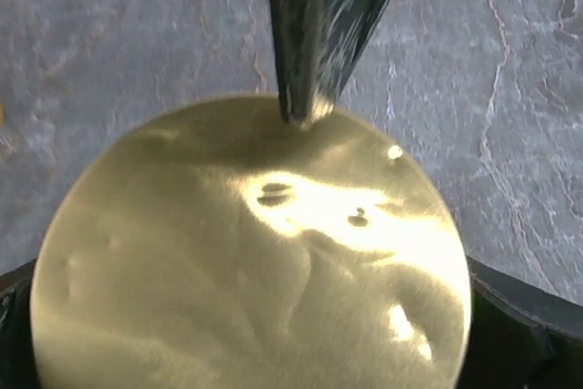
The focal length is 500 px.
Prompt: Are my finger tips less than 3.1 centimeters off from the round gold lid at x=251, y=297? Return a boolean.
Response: False

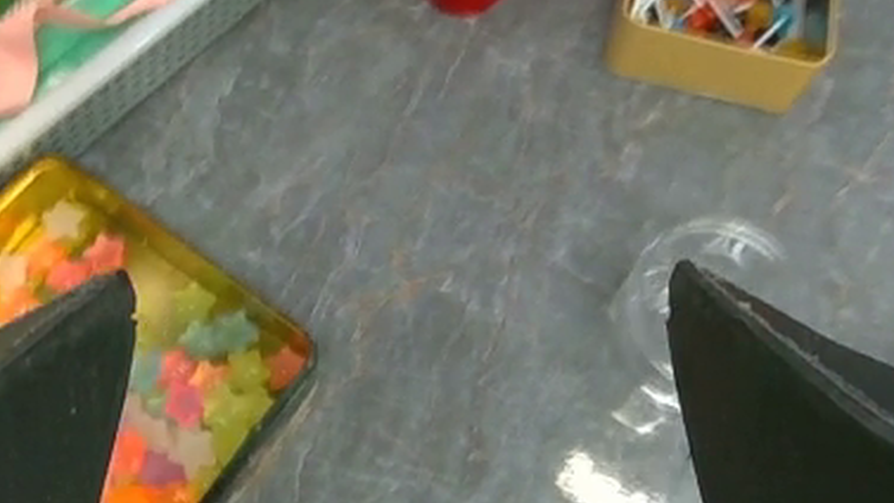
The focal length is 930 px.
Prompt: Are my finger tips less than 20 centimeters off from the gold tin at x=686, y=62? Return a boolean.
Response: False

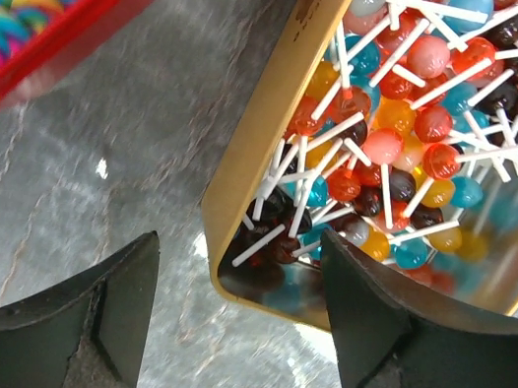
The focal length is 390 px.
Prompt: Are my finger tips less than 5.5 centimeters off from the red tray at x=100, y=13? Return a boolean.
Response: False

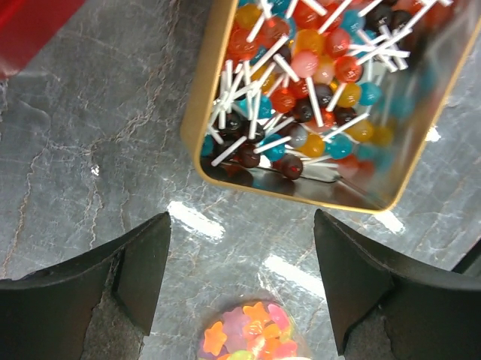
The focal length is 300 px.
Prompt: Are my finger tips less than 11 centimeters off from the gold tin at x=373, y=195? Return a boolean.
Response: True

